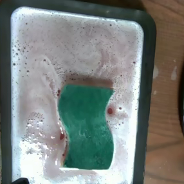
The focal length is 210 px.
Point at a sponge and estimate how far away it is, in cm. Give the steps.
Pixel: (87, 125)
Opposite edges: (85, 85), (86, 168)
Span in the image = sqrt((86 - 85)^2 + (168 - 85)^2) = 83 px
Actual span ≈ 11.2 cm
Distance = focal length * actual span / span in the image = 210 * 11.2 / 83 = 28.3 cm
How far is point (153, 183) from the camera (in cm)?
35.1
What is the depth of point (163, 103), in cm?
33.2
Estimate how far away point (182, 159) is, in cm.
35.7
